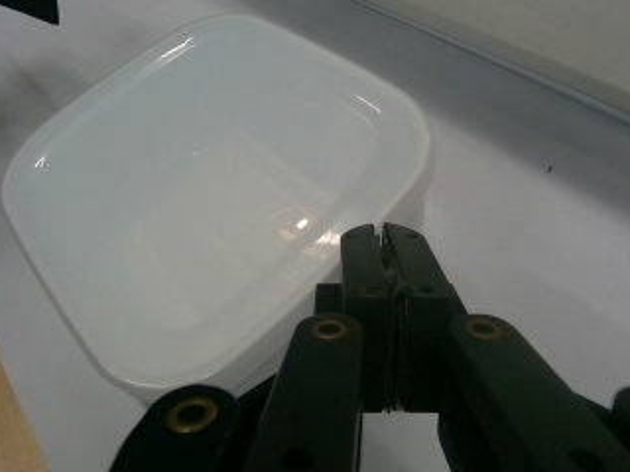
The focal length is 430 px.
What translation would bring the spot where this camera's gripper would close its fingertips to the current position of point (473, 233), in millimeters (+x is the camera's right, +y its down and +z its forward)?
(48, -8, 58)

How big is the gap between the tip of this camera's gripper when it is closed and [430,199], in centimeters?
8.1

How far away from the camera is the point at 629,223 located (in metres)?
0.156

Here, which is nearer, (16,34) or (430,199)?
(430,199)

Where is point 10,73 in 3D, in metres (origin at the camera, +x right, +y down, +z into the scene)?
(-0.211, -0.113, 0.309)

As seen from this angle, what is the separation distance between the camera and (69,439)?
0.555 feet

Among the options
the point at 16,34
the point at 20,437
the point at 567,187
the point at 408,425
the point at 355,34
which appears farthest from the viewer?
the point at 16,34

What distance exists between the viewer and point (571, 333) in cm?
14.3

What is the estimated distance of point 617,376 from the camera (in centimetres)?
13.3

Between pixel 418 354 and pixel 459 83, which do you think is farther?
pixel 459 83

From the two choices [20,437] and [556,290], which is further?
[20,437]

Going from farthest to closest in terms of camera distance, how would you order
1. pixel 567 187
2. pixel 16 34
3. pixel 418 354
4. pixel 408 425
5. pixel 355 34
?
1. pixel 16 34
2. pixel 355 34
3. pixel 567 187
4. pixel 408 425
5. pixel 418 354

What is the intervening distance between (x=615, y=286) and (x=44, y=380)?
227mm

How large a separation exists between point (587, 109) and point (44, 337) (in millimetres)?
262

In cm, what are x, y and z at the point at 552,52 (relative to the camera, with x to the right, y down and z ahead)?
(10.8, -8.4, 18.6)

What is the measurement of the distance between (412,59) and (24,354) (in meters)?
0.232

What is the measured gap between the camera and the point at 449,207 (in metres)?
0.177

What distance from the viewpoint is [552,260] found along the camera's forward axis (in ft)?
0.513

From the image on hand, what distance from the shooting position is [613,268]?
0.490 feet

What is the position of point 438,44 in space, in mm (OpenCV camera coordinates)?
(67, -104, 226)

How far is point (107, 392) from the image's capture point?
0.573ft

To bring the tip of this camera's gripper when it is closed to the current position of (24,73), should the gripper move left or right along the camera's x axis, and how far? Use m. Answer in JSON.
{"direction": "left", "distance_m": 0.215}

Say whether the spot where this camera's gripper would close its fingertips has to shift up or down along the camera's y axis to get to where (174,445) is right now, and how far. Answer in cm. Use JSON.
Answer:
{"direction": "down", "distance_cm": 1.7}

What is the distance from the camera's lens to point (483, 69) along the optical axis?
0.689 feet

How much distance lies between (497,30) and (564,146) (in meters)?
0.068

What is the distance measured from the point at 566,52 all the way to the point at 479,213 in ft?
0.286

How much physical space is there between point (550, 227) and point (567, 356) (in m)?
0.051
